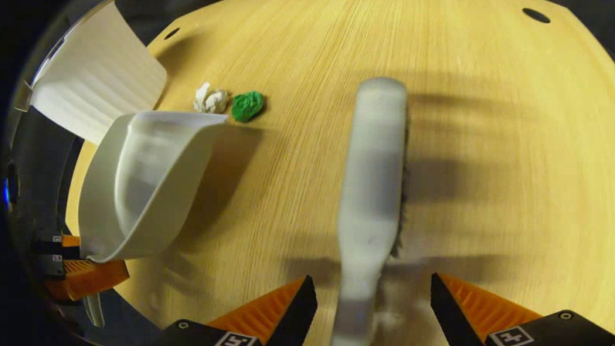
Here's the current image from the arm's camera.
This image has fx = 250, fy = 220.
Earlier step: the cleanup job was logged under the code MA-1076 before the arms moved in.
**Question:** Say which is nearer to the lens: pixel [438, 105] or pixel [236, 96]. Use a full sentence.
**Answer:** Weighing pixel [438, 105] against pixel [236, 96] for camera distance, the nearer is pixel [438, 105].

**Question:** which is nearer, pixel [215, 174] or the light wooden desktop at [490, 122]
Use a full sentence.
**Answer:** Comparing pixel [215, 174] with the light wooden desktop at [490, 122], the nearer to the camera is the light wooden desktop at [490, 122].

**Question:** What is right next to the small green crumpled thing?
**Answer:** A small white crumpled piece

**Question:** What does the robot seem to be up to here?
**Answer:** It seems to be tidying up the tabletop, perhaps by brushing or scooping up the small crumpled pieces.

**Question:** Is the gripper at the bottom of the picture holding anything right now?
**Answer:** It doesn't clearly hold anything, though a long pale object with a handle-like end lies between its open orange fingers.

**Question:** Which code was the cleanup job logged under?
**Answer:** The cleanup job was logged under the code MA-1076.

